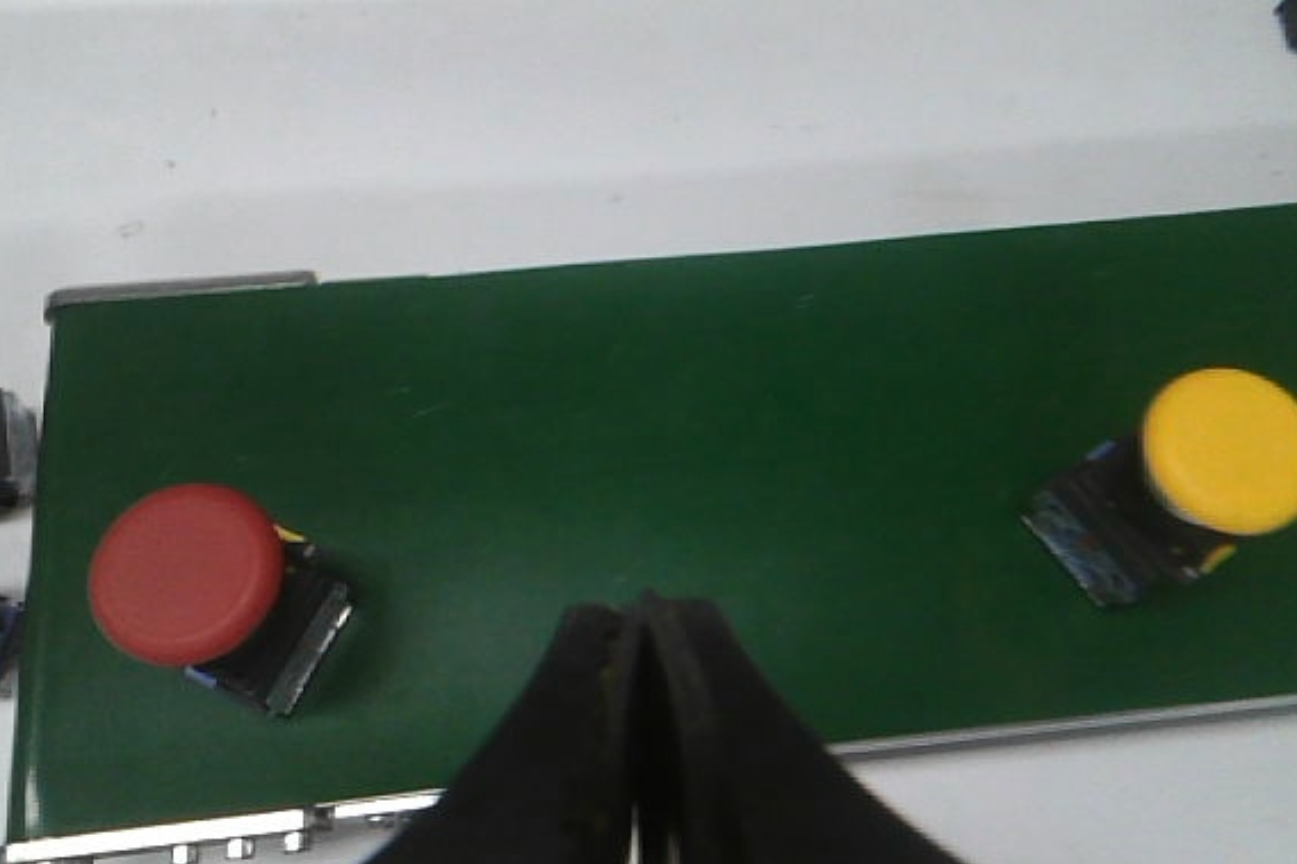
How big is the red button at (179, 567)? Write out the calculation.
True size ≈ 4.0 cm
Opposite edges: (125, 513), (247, 636)
Size in the image = √((247 - 125)² + (636 - 513)²) = 173 px
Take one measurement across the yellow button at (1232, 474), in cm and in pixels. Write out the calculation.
True size ≈ 4.0 cm
Opposite edges: (1232, 370), (1232, 534)
Size in the image = 534 - 370 = 164 px
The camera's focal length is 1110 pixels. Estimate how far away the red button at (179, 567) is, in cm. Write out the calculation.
Depth = focal length · true size / size in the image = 1110 · 4.0 / 173 = 25.7 cm
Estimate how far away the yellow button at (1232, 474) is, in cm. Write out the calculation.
Depth = focal length · true size / size in the image = 1110 · 4.0 / 164 = 27.1 cm
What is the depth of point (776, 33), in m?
0.452
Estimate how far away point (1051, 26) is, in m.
0.457
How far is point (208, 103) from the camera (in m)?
0.433
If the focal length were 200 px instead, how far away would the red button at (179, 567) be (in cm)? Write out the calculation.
Depth = focal length · true size / size in the image = 200 · 4.0 / 173 = 4.6 cm
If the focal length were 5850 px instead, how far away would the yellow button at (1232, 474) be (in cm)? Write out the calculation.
Depth = focal length · true size / size in the image = 5850 · 4.0 / 164 = 142.7 cm
